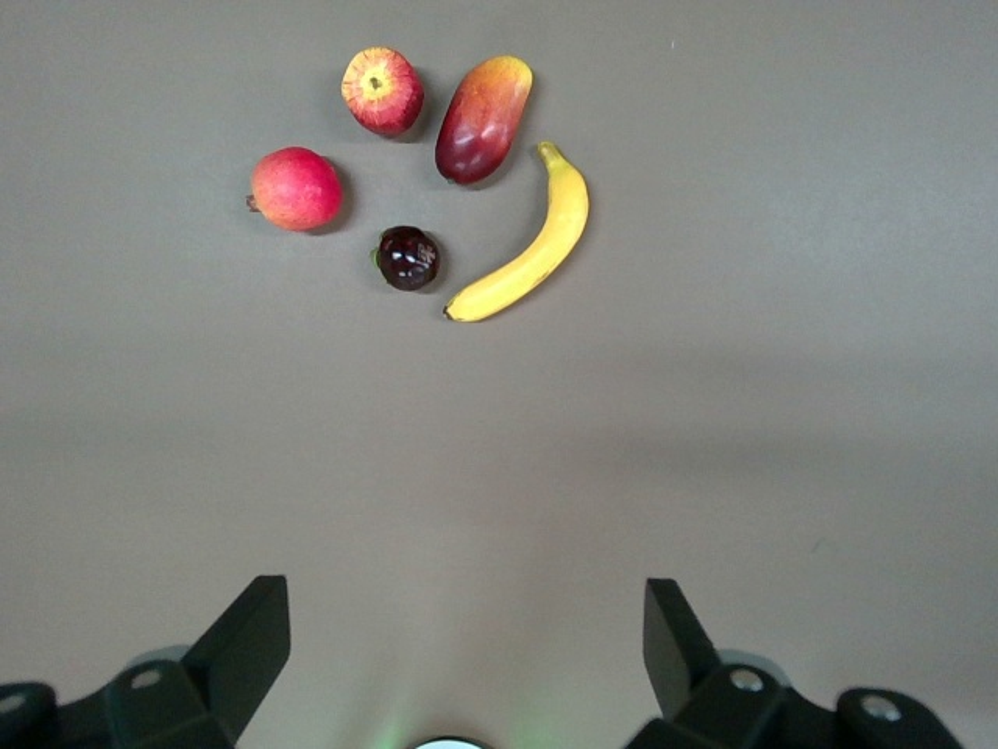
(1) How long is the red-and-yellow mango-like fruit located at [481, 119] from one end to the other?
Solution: 11.7 centimeters
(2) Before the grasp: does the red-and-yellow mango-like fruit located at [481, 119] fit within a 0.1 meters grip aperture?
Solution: yes
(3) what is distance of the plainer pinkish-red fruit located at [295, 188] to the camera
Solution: 54.1 centimeters
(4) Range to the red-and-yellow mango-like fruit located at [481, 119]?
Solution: 52.8 centimeters
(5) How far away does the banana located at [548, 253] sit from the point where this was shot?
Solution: 56.5 centimeters
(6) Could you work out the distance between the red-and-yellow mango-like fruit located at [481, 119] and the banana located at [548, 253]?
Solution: 13.1 centimeters
